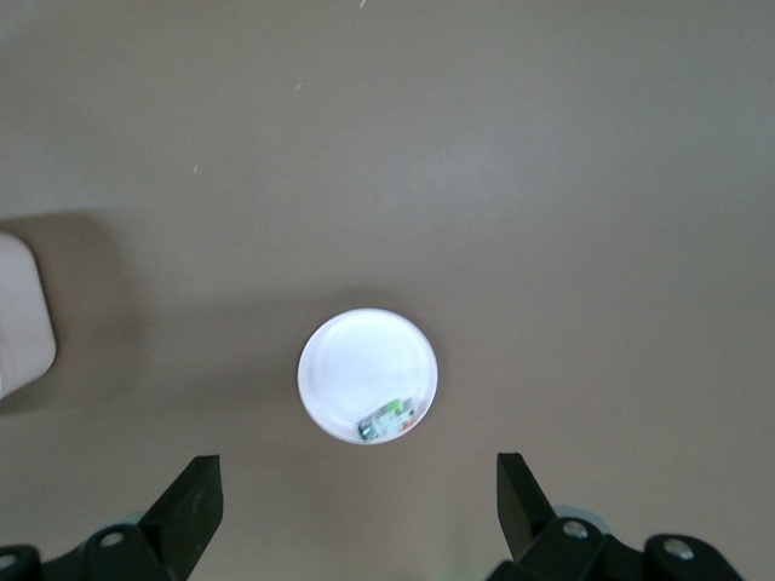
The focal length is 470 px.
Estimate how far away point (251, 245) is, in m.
0.612
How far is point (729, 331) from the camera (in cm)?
63.9
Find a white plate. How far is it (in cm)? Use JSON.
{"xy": [367, 360], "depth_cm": 63.3}
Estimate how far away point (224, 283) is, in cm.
61.8
